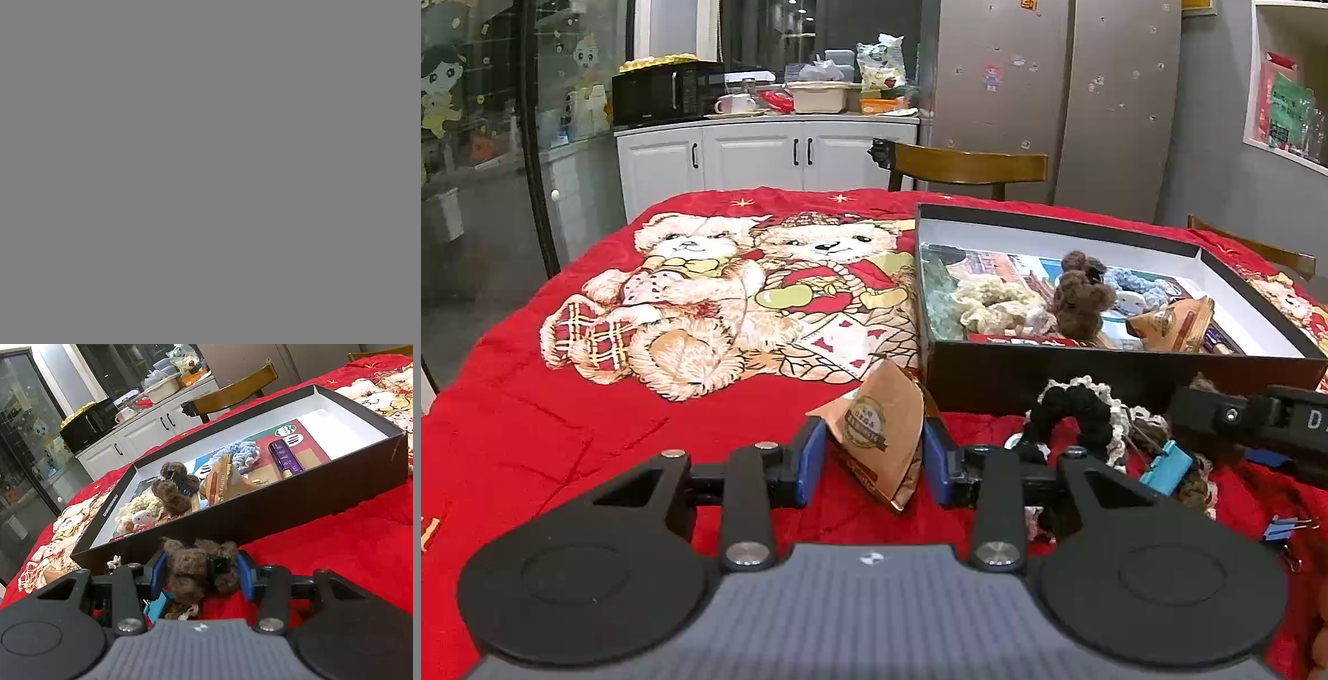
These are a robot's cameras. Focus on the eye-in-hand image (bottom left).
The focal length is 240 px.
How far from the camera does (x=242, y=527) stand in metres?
0.178

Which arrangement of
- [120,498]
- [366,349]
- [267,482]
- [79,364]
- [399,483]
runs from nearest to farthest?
1. [399,483]
2. [267,482]
3. [120,498]
4. [366,349]
5. [79,364]

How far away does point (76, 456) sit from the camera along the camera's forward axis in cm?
193.1

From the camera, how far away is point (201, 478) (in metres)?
0.305

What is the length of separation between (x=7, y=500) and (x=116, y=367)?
154.0 centimetres

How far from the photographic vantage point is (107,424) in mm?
1817

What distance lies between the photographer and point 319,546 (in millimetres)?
149

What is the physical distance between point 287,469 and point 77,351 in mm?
2517

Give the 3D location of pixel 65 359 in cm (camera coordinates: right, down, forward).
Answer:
(-139.7, -148.4, 173.6)

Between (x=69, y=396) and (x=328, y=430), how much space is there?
2532 millimetres

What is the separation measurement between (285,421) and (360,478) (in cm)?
20.0

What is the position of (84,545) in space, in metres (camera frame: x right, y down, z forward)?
(-0.140, 0.040, 0.252)

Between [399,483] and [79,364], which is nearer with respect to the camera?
[399,483]

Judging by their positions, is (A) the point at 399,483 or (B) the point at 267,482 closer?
(A) the point at 399,483

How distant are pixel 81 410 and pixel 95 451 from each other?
38.4 centimetres

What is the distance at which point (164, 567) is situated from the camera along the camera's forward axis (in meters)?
0.123

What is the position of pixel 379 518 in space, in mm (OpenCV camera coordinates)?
(120, 6, 137)

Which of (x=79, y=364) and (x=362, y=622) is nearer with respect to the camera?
(x=362, y=622)

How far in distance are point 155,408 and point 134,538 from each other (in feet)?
5.610

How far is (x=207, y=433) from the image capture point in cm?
35.5

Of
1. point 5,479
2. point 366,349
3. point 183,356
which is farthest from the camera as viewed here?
point 183,356

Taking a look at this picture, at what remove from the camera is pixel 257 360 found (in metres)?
1.123

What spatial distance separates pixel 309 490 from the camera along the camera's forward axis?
0.502ft
